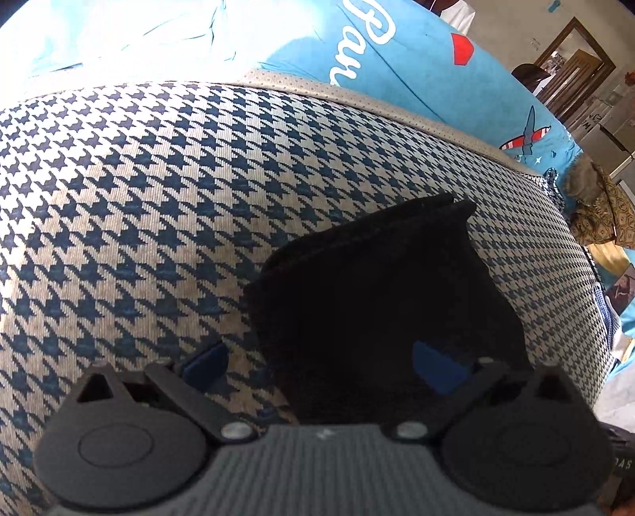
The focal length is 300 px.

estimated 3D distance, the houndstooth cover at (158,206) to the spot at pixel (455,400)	18.9 cm.
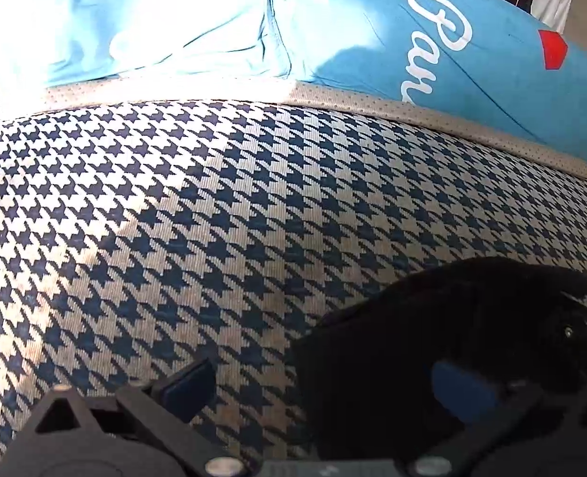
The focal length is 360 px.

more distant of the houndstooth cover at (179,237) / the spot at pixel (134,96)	The spot at pixel (134,96).
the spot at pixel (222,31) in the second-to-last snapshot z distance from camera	22.0 cm.
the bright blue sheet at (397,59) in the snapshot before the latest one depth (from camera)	31.1 cm.
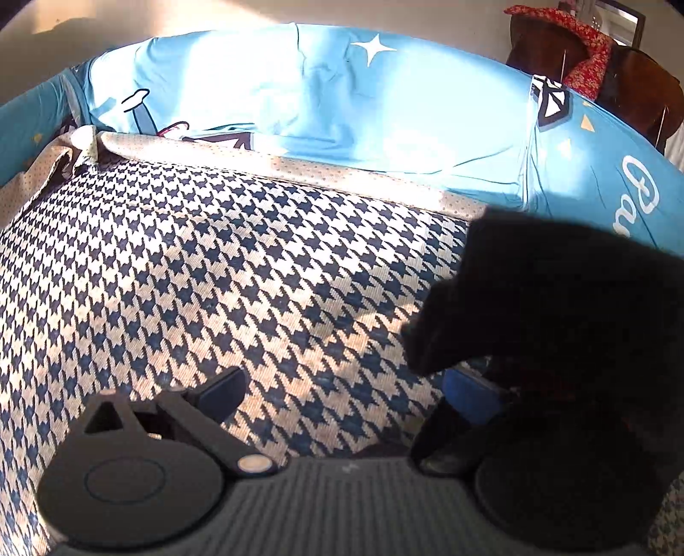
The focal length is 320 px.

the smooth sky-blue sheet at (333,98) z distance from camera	29.9 cm.
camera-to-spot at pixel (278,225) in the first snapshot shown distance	20.1 cm.
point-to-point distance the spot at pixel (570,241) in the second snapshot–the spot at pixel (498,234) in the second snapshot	11.6 cm.
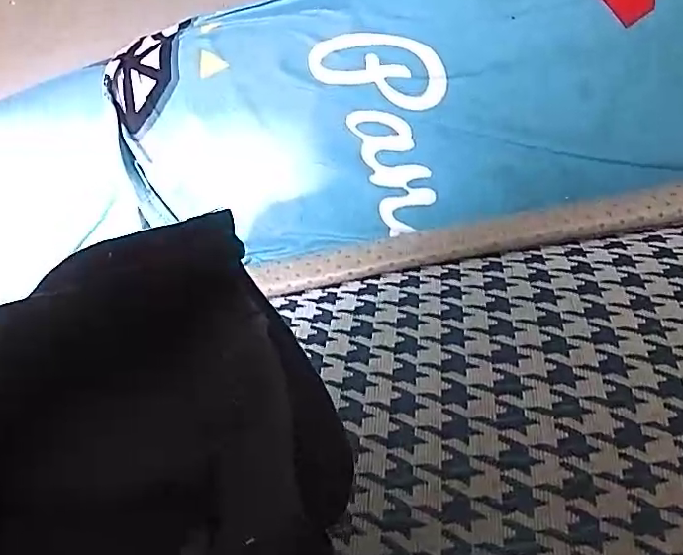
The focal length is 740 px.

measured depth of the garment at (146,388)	22.6 cm.
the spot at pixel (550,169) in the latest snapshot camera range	45.7 cm.
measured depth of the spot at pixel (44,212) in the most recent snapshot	50.7 cm.
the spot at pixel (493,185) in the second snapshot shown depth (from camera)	31.1 cm.
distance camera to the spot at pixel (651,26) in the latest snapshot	43.1 cm.
